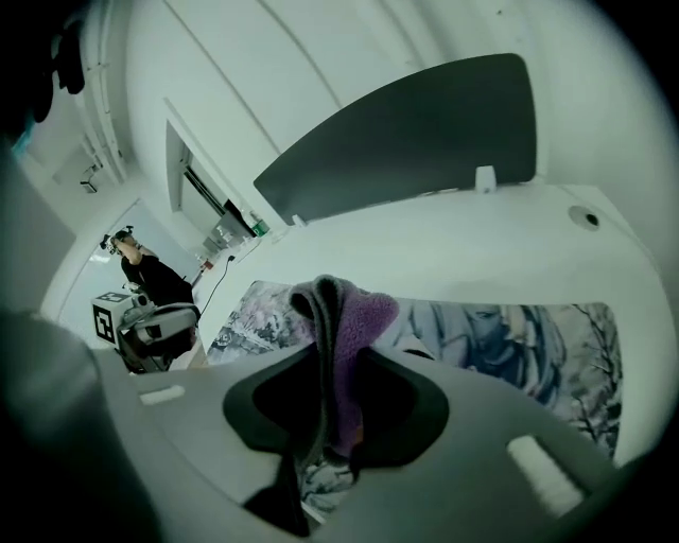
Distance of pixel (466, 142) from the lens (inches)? Depth: 8.0 inches.
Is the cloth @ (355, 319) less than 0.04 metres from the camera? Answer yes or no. no
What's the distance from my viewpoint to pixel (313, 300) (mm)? About 97 millimetres from the camera.
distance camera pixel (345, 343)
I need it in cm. It's roughly 8.7 centimetres from the lens.
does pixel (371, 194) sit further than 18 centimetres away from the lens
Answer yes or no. yes
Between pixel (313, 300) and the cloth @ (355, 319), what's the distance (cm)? Best guess: 2.8 centimetres.
